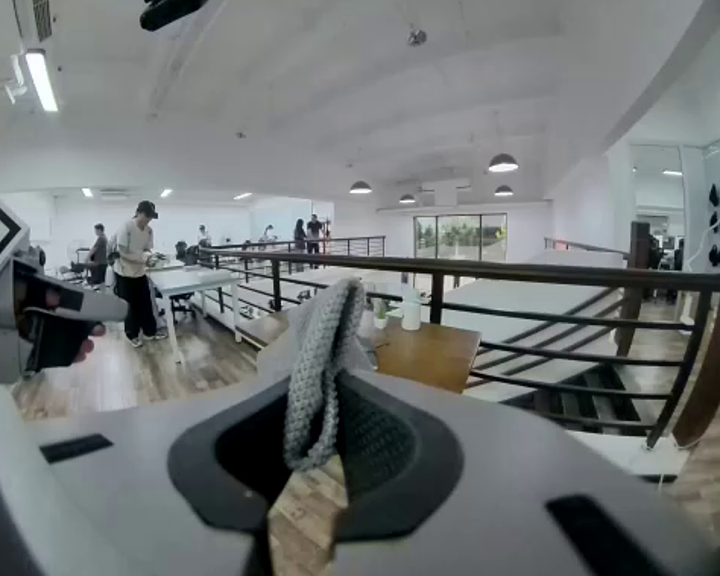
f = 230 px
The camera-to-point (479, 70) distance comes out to 2.41 m.
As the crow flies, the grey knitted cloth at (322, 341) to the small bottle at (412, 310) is 0.98 m.
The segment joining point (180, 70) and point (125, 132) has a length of 1.56 m.
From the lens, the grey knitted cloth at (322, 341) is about 0.09 m away.
